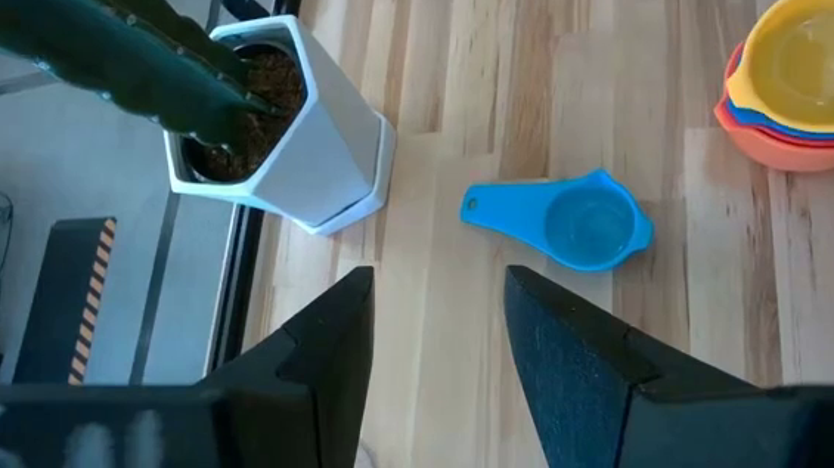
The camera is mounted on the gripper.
> Taking x to grow rightward, would the offset dx = x_object - x_centre for the yellow bowl at x=800, y=78 be negative or positive?
positive
> Which way in the image should the orange cup at x=780, y=155 be dragged so it ends up nearer the light blue cup at x=577, y=217, left or right?
left
> If someone wants the gripper to back off from the orange cup at x=780, y=155, which way, left or right, should they move it in the camera's view?
left
> If the image were mirrored left to right before planning, on which side, left or right, would the light blue cup at x=577, y=217 appear?
left
